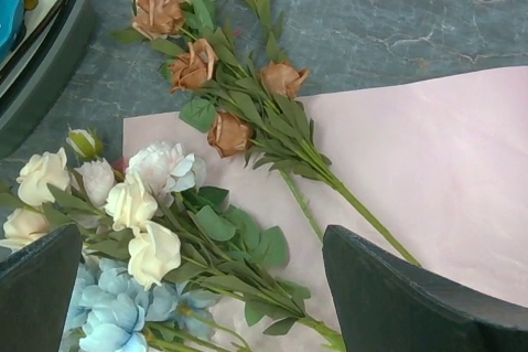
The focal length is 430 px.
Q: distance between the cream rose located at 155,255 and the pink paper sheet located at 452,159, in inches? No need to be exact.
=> 11in
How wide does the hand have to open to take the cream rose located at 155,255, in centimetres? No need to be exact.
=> 4cm
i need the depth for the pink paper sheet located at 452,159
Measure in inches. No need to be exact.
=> 15in
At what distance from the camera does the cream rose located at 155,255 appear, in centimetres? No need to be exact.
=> 31cm
